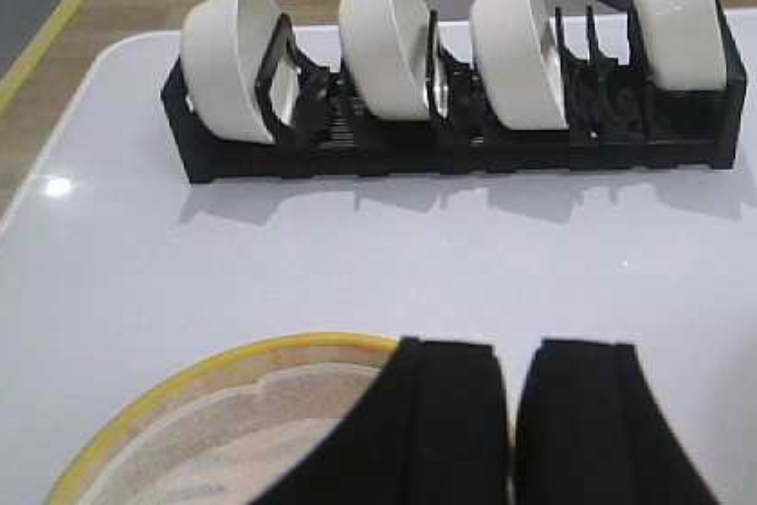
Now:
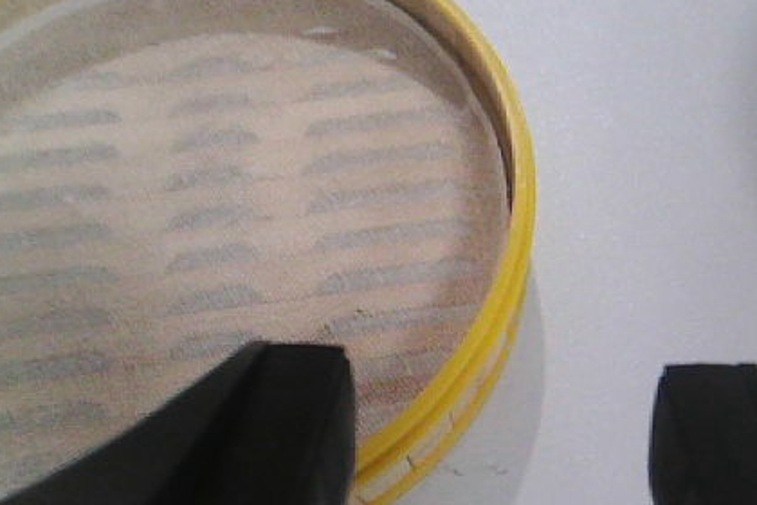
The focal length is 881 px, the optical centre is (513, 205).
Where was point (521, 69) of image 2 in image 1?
hidden
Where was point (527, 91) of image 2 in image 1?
hidden
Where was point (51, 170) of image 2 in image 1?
out of view
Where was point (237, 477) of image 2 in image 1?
on the gripper
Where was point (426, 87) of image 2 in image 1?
hidden
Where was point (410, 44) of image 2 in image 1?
hidden
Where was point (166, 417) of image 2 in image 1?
on the gripper
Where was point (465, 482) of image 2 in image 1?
out of view
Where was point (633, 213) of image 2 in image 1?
out of view
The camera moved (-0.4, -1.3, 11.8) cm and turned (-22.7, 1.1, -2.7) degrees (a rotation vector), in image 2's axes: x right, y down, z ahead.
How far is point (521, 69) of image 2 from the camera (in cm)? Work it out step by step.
In image 1: hidden, so can't triangulate
Estimated depth ≈ 37.7 cm
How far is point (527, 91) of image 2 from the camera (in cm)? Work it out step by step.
In image 1: hidden, so can't triangulate
Estimated depth ≈ 37.2 cm
